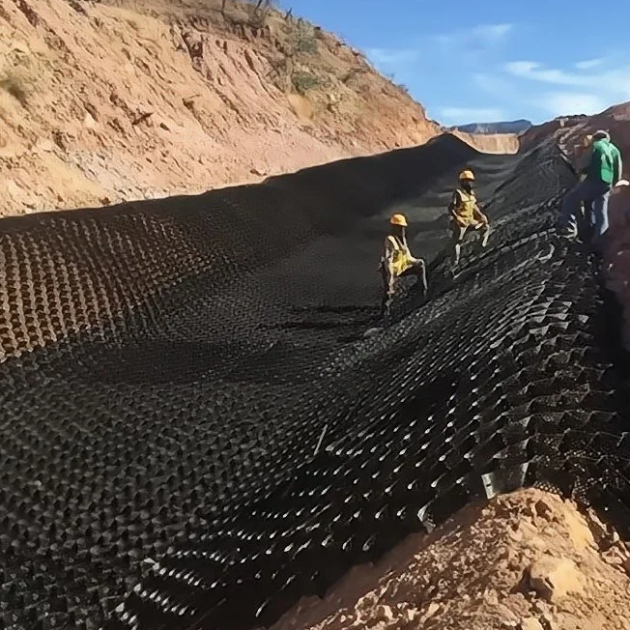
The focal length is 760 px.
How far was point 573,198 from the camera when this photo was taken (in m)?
9.59

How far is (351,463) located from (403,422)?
49 cm

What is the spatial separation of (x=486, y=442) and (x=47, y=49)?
1625cm

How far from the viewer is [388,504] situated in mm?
4494

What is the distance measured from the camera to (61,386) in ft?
26.5

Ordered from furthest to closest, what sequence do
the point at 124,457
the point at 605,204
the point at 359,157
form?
the point at 359,157
the point at 605,204
the point at 124,457

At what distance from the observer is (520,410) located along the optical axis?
4.54 m

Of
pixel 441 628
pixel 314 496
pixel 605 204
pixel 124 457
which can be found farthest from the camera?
pixel 605 204

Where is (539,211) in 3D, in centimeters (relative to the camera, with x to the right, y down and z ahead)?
(357, -165, 1190)

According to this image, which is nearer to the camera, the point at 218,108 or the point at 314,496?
the point at 314,496

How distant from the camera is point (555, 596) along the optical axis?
10.8ft

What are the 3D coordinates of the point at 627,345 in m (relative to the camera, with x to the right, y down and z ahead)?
(2.34, 0.23, 5.60)

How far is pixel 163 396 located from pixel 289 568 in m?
3.67

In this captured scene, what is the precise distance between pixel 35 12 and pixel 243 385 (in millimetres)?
13508

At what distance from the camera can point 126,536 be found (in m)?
5.84

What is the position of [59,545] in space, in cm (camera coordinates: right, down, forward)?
(-191, 173, 578)

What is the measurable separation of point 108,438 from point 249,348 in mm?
2627

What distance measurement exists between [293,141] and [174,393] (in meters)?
18.6

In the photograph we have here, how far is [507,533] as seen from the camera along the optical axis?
3.67 m

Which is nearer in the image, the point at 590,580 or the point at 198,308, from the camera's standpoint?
the point at 590,580

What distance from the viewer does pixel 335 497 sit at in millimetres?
5025

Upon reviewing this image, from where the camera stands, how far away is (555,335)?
5471mm

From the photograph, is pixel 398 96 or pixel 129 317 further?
pixel 398 96
